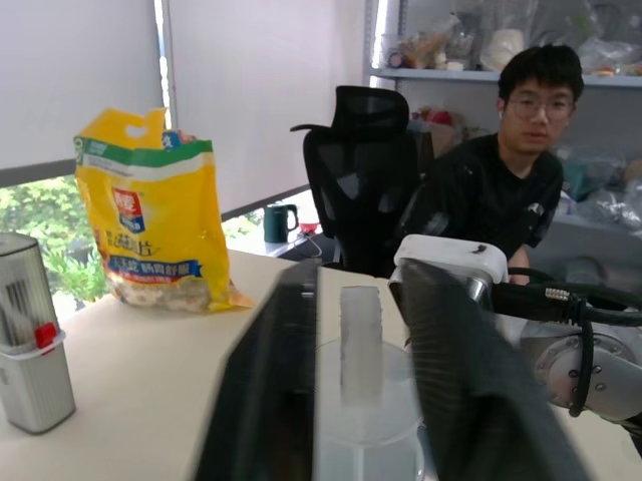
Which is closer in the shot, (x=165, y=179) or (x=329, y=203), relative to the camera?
(x=165, y=179)

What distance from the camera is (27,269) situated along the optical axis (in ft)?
1.107

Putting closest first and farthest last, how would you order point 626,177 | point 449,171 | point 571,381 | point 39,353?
1. point 571,381
2. point 39,353
3. point 449,171
4. point 626,177

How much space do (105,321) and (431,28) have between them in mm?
1487

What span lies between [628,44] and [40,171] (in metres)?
1.621

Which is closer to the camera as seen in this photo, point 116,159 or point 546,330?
point 546,330

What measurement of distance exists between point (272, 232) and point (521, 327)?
1426 millimetres

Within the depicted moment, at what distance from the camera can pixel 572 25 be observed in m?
1.285

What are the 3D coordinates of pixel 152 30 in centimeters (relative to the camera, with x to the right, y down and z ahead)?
(-35.9, -46.6, 84.3)

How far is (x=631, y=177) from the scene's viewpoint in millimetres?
1374

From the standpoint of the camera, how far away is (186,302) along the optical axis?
54.8 cm

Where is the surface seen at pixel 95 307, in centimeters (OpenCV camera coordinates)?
(-32.2, 9.0, 56.5)

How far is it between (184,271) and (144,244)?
2.39 inches

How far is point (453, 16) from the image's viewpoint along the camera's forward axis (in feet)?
4.662

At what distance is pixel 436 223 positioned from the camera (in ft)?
3.081

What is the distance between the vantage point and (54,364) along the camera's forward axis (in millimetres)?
358

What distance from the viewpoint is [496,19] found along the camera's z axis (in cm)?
138.7

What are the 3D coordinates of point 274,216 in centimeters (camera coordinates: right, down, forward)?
(-18.0, -11.2, 159.2)

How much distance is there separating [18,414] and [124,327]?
17.7 cm

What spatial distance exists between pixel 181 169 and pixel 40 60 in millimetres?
421

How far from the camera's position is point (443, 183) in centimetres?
93.9

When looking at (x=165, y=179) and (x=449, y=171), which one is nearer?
(x=165, y=179)

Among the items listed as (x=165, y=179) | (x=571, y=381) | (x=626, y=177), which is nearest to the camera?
(x=571, y=381)
